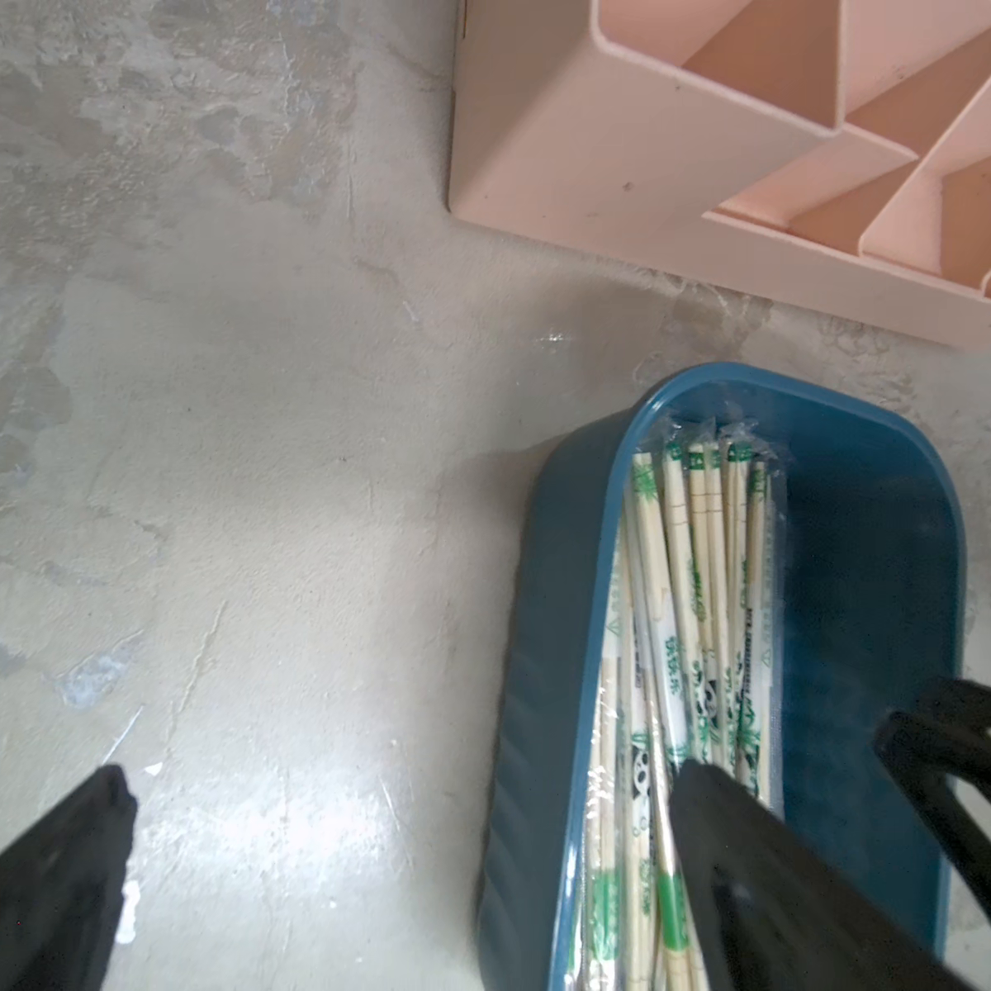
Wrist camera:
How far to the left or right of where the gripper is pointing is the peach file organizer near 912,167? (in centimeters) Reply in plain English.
Lining my fingers up with the peach file organizer near 912,167 takes a sideways move of 18.2 cm right.
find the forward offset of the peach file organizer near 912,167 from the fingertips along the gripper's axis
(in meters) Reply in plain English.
The approach-axis offset between the TCP and the peach file organizer near 912,167 is 0.165 m.
